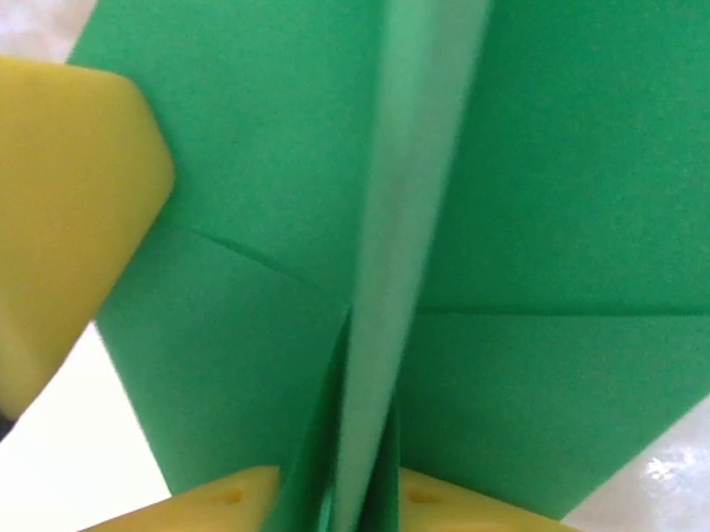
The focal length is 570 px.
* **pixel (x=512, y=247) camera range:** 86 millimeters.
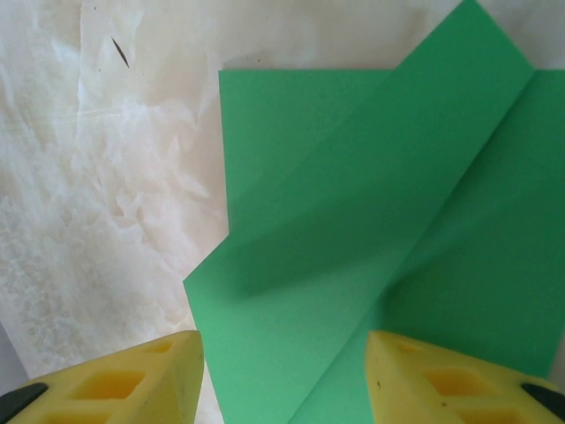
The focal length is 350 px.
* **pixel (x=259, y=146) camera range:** 103 millimeters.
